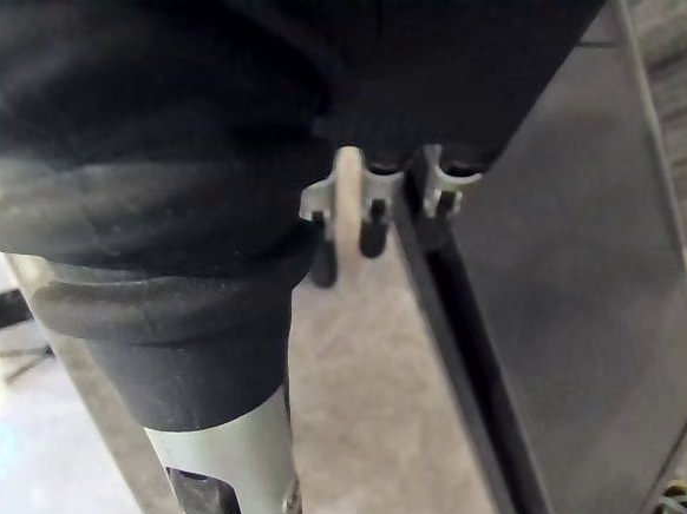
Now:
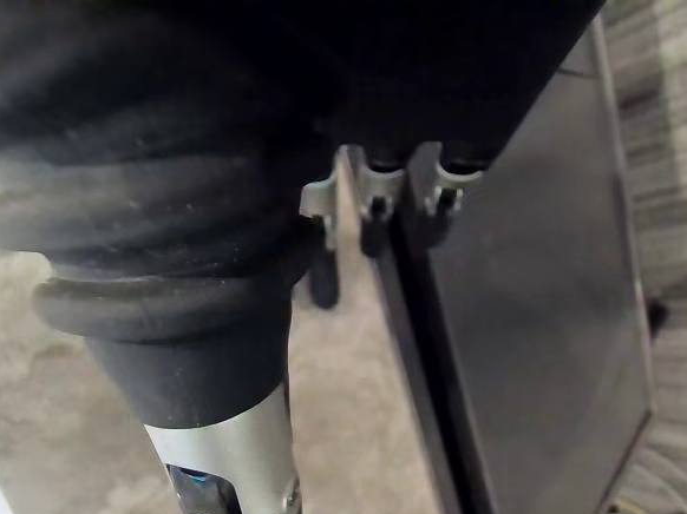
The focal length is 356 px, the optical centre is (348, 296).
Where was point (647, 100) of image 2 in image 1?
[683, 59]
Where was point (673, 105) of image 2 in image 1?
out of view
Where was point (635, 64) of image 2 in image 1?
[666, 22]
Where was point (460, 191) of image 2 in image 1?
on the gripper
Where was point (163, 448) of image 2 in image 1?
on the gripper
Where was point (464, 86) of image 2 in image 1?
on the gripper
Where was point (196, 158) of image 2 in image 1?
on the gripper
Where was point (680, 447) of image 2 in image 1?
out of view
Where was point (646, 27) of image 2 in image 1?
out of view
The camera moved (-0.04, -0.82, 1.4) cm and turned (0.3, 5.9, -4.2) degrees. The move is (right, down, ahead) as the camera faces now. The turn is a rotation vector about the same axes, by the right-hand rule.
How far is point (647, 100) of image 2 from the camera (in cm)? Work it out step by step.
Match in image 1: (683, 59)
Lens distortion: too large to triangulate
Estimated depth ≈ 47.5 cm
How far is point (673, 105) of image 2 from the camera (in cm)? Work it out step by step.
Match in image 1: out of view, so can't triangulate
Estimated depth ≈ 45.6 cm
